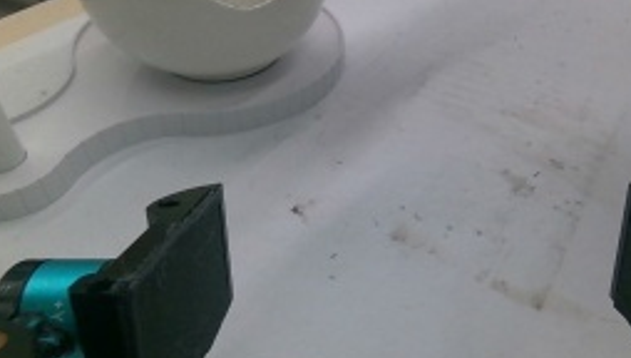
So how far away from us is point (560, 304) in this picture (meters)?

Approximately 0.219 meters

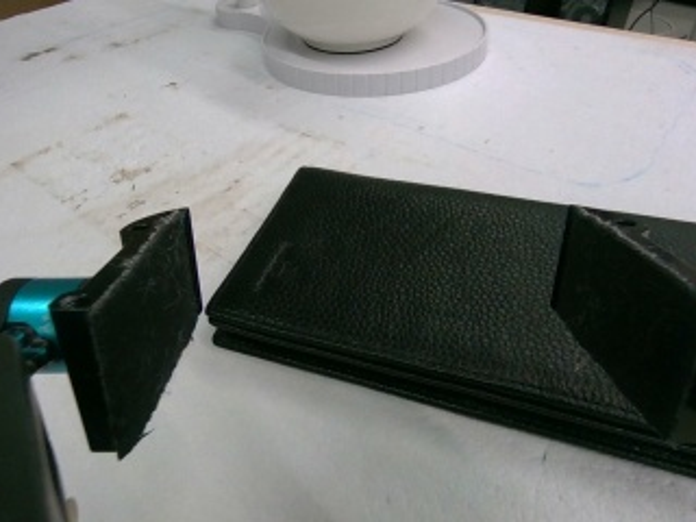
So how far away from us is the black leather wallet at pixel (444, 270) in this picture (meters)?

Approximately 0.165 meters

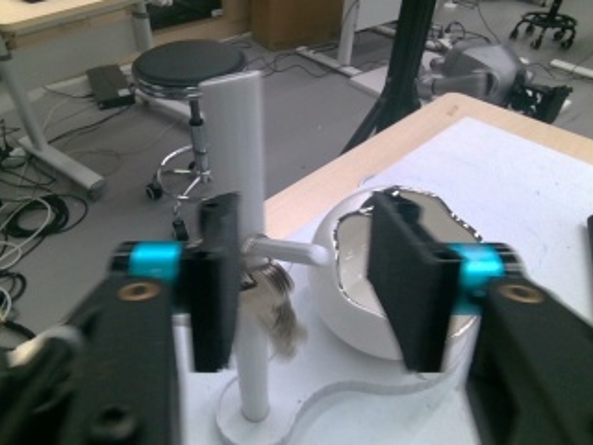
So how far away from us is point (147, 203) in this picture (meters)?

Approximately 1.441 meters

